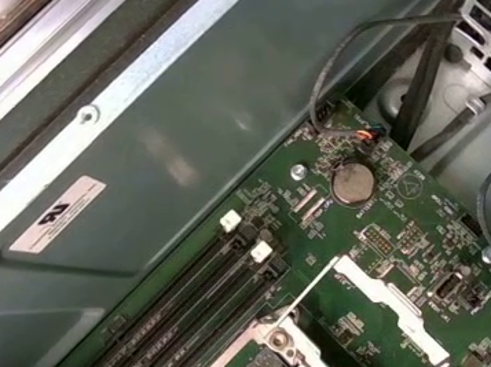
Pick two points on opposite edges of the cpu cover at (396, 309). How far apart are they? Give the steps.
True span ≈ 6.7 cm
Endpoints: (343, 257), (446, 357)
Apparent span = √((446 − 343)² + (357 − 257)²) = 144 px
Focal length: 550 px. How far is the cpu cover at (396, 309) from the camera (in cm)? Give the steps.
Distance = focal length × true span ÷ apparent span = 550 × 6.7 ÷ 144 = 25.6 cm
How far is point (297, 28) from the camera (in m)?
0.19
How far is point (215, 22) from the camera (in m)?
0.12
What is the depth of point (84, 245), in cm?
19.0
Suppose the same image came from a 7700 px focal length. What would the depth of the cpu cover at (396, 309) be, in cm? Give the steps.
Distance = focal length × true span ÷ apparent span = 7700 × 6.7 ÷ 144 = 358.3 cm
